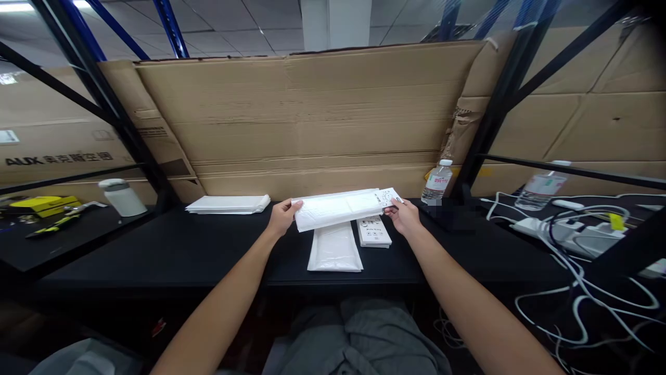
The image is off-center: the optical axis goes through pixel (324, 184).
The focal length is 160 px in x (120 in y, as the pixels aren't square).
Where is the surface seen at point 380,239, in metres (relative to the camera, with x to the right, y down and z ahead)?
(0.132, 0.174, 0.379)

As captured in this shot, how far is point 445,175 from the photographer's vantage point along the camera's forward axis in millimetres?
541

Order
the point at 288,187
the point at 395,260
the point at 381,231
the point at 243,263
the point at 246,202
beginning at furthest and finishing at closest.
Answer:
the point at 288,187, the point at 246,202, the point at 381,231, the point at 395,260, the point at 243,263

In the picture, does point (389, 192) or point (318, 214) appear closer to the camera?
point (318, 214)

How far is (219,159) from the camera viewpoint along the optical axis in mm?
587

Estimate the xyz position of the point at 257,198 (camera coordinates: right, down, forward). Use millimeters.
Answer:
(-247, 74, 594)

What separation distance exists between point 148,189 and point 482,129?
1410mm

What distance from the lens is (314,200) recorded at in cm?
40.4

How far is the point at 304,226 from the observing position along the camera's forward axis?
373 mm

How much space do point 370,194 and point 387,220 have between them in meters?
0.111

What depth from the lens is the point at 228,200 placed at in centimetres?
57.4

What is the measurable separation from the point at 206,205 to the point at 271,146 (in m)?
0.357

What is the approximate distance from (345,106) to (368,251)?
54.7cm

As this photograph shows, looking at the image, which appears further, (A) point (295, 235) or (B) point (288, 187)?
(B) point (288, 187)

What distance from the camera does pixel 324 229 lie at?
437 millimetres

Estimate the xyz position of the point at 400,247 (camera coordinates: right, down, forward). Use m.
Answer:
(0.182, 0.200, 0.382)

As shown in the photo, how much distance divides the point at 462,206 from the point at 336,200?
522mm

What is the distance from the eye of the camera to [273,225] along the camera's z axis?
0.353m

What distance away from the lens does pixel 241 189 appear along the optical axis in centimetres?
63.8

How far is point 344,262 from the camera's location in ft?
1.067

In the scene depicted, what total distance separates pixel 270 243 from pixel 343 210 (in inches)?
7.47

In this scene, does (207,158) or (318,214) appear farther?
(207,158)

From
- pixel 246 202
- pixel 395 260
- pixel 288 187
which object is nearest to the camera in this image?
pixel 395 260
